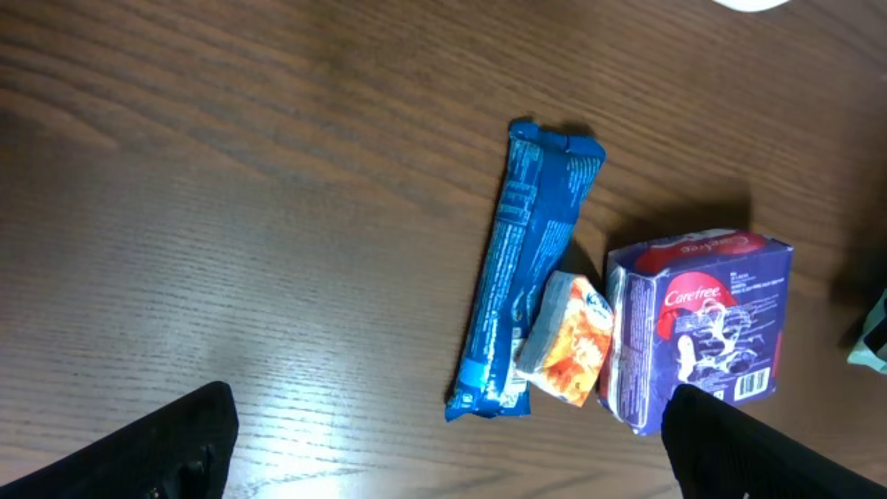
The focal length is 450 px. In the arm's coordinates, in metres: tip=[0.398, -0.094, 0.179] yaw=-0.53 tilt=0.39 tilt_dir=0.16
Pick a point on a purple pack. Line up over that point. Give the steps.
Purple pack: at (697, 284)
Where the gripper would land: (349, 243)
Error right in the picture ≈ 0.205 m
Error up in the picture ≈ -0.024 m
Picture right, in the arm's axes = (cos(yaw), sin(yaw)) = (cos(-0.53), sin(-0.53)) = (0.863, -0.506)
Picture up, in the arm's axes = (-sin(yaw), cos(yaw)) = (0.506, 0.863)
Move = error right × picture right + error up × picture up = 0.205 × (0.863, -0.506) + (-0.024) × (0.506, 0.863) = (0.165, -0.124) m
New position = tip + move = (0.398, -0.094) + (0.165, -0.124) = (0.563, -0.218) m
Distance to move = √(0.165² + (-0.124)²) = 0.206 m
Lined up before moving (within 0.02 m)? 0.206 ≥ 0.02, so no
